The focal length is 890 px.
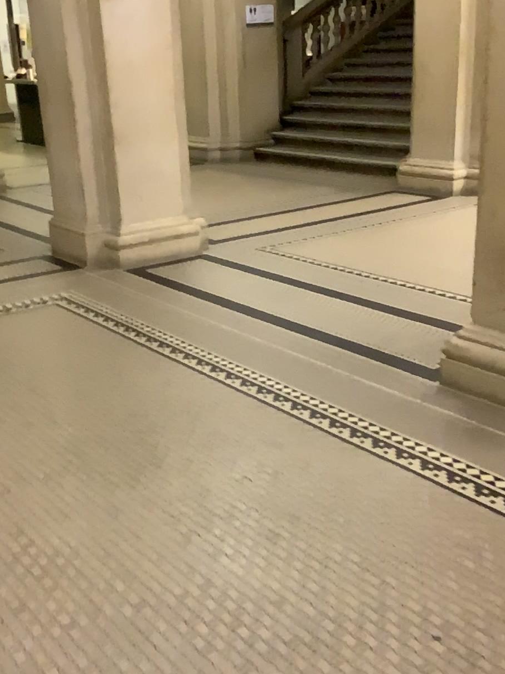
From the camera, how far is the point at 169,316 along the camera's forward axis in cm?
498

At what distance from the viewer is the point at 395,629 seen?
2302 millimetres

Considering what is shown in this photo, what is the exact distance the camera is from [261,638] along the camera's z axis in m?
2.29

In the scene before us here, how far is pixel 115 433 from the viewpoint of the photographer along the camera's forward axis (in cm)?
358

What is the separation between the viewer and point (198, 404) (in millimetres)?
3832

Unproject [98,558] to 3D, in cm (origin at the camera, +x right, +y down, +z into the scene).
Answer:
(-47, 68, 269)

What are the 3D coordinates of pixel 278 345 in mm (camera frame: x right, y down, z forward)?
(129, 45, 4495)

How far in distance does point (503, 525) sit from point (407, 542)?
1.05ft

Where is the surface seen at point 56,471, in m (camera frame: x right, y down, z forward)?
(-0.73, 0.50, 3.28)

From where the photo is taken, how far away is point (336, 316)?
16.0 ft

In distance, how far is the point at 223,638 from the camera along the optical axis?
7.53 feet

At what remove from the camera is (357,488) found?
121 inches

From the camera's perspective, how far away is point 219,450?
3.40 meters
